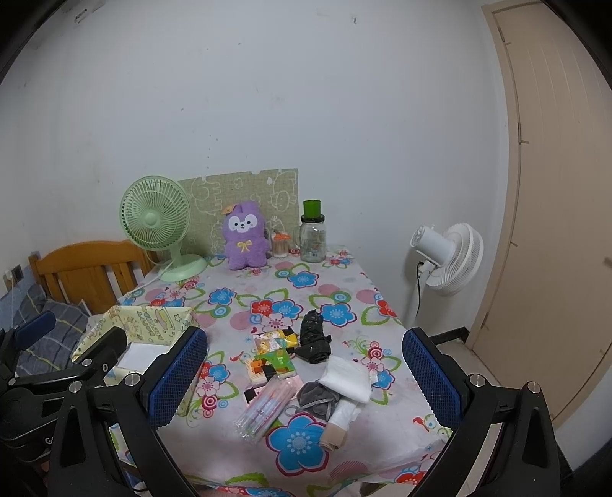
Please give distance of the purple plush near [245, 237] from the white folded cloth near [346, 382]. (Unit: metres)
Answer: 0.533
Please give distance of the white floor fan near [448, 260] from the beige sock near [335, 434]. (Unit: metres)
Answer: 0.713
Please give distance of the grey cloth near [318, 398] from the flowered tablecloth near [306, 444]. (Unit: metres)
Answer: 0.066
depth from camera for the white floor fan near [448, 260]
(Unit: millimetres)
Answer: 721
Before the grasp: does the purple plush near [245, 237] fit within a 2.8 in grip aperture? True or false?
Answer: false
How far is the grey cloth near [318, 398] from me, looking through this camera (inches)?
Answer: 10.7
